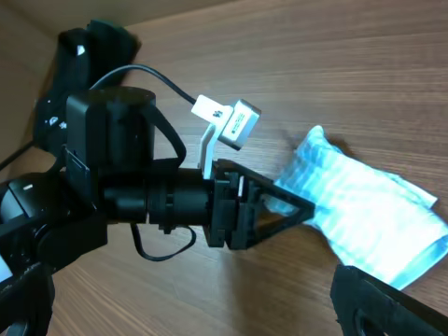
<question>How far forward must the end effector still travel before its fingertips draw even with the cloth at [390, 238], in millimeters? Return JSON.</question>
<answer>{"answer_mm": 143}</answer>
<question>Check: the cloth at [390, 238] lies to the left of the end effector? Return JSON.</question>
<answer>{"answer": false}</answer>
